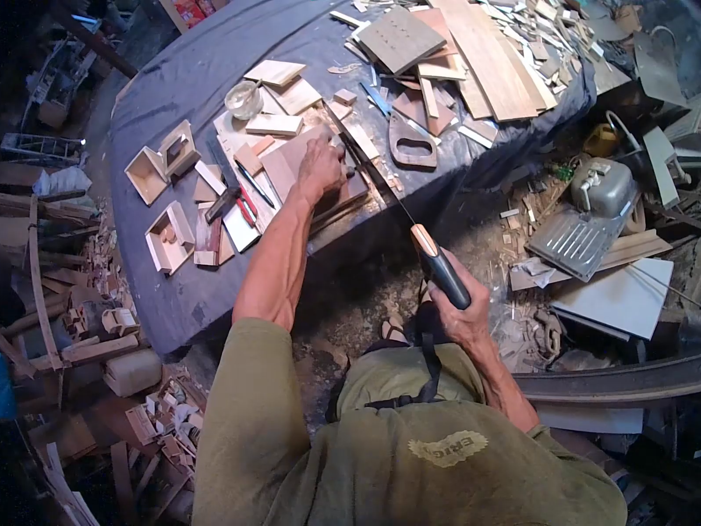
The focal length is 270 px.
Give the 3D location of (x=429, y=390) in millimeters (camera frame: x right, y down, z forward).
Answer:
(121, 201, 376)

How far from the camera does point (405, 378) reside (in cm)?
41.4

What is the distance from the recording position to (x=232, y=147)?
1.801ft

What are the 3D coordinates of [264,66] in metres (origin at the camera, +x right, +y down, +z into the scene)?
(-0.256, -0.545, 0.579)

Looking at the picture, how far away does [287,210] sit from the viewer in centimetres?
35.9

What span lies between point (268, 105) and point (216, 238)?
0.339 metres

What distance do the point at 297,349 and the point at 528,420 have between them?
3.986 ft

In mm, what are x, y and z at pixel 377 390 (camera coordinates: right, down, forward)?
(41, 214, 414)

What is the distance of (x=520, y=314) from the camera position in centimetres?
121.4

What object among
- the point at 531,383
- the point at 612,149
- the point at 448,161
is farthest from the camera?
the point at 612,149

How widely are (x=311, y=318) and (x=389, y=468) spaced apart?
3.830ft

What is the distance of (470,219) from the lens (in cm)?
127.6

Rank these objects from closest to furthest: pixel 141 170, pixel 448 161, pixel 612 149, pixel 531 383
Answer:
pixel 448 161
pixel 141 170
pixel 531 383
pixel 612 149

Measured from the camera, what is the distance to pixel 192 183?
1.938 feet

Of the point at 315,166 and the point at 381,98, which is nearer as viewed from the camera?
the point at 315,166

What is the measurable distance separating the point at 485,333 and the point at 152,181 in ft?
2.882

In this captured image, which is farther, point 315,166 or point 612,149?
point 612,149

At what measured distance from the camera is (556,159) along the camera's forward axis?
4.140 feet

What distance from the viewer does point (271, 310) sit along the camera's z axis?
0.279 metres

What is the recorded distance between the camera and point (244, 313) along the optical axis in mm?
263

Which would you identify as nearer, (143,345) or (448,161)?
(448,161)

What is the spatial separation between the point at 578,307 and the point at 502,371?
1.128 m

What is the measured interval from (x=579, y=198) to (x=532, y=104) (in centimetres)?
88.1
